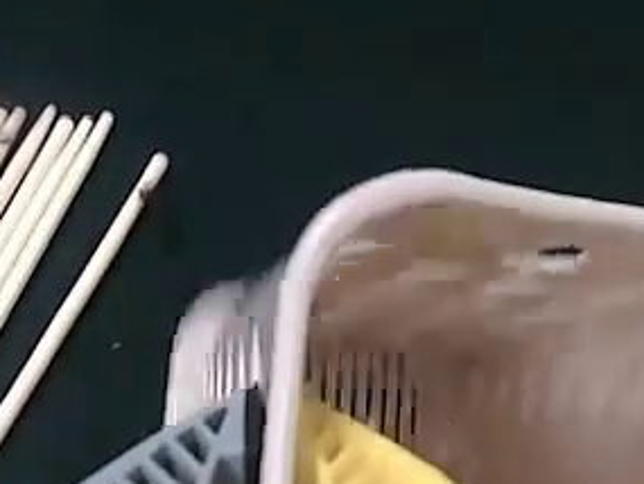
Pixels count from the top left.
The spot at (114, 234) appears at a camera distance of 0.335 metres.
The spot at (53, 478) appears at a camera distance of 0.294 metres.
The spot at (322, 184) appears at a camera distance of 0.353 metres.
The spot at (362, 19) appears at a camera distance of 0.394 metres.
